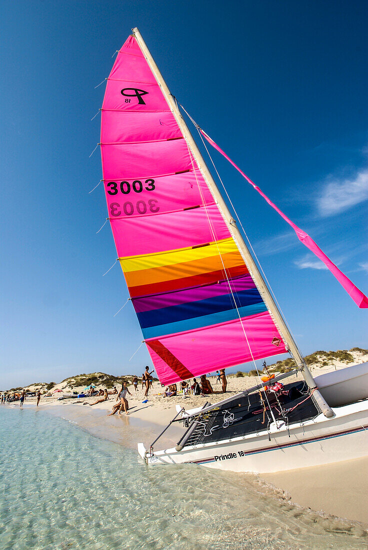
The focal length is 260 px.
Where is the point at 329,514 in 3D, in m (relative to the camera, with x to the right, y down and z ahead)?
(1.72, 2.84, 3.05)

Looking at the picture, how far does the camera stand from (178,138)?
681cm

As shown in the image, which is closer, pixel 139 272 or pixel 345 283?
pixel 345 283

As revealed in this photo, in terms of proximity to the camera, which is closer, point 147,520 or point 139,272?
point 147,520

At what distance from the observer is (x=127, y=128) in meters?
6.96

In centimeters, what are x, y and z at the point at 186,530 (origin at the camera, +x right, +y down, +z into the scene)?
(3, 319, 321)

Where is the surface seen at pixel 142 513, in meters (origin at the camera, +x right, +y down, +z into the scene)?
(-0.62, 3.53, 3.80)

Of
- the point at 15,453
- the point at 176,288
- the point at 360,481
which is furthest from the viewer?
the point at 15,453

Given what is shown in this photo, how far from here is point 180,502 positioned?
390cm

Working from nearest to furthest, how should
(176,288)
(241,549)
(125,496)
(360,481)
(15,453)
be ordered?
(241,549) → (360,481) → (125,496) → (176,288) → (15,453)

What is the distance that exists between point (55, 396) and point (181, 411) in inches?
1158

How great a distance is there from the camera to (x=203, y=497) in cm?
385

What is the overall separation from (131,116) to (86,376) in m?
39.2

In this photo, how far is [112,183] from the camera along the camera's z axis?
22.0 ft

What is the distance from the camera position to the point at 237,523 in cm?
313

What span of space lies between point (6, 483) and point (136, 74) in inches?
435

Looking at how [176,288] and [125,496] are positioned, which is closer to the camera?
[125,496]

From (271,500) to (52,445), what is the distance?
335 inches

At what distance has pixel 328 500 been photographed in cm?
329

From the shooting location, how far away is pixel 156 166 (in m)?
6.77

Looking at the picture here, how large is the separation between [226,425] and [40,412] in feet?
63.2

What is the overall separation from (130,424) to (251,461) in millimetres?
7688

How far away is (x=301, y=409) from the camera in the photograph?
468cm
